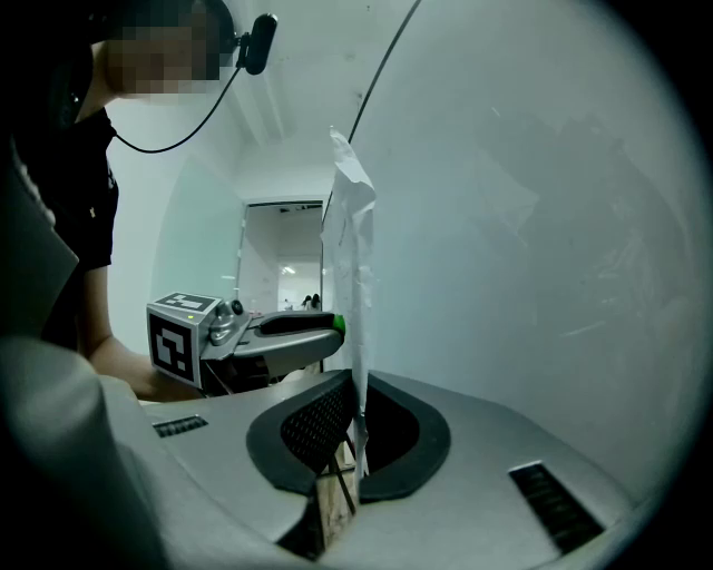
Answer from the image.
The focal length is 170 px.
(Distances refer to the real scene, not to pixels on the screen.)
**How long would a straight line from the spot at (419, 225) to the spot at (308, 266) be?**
My estimate is 320.2 cm.

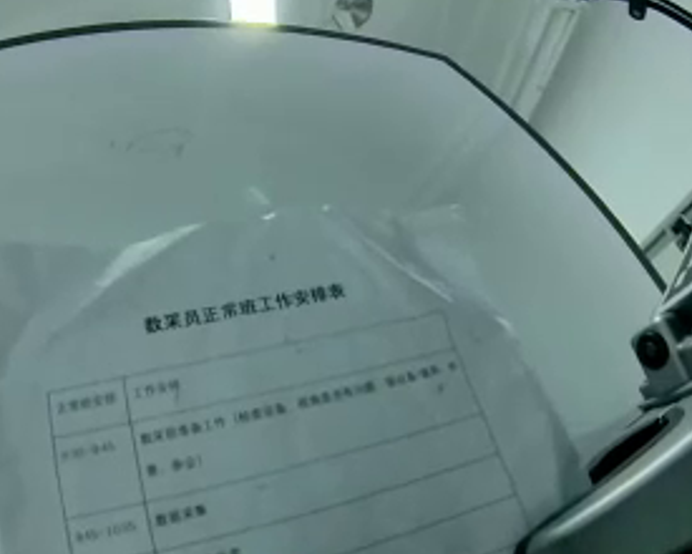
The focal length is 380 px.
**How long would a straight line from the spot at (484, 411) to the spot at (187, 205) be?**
My estimate is 16.2 cm.

